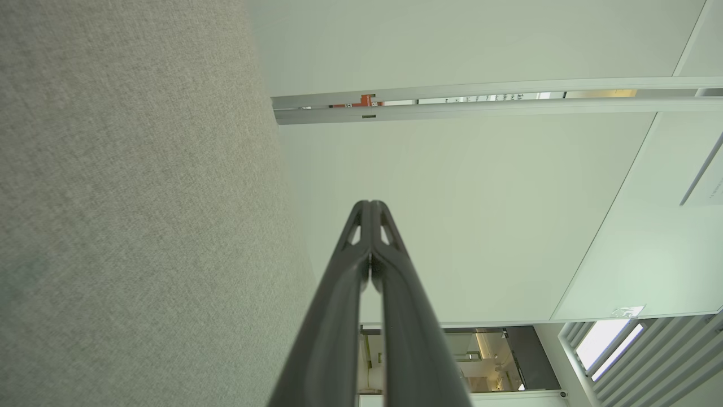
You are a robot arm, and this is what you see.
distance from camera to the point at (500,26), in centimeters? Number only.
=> 57.8
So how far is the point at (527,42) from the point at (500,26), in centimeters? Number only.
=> 7.2
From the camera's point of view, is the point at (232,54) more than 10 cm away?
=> Yes
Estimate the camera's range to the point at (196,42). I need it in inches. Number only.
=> 8.4
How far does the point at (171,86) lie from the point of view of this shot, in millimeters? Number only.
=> 188
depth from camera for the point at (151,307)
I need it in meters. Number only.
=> 0.167
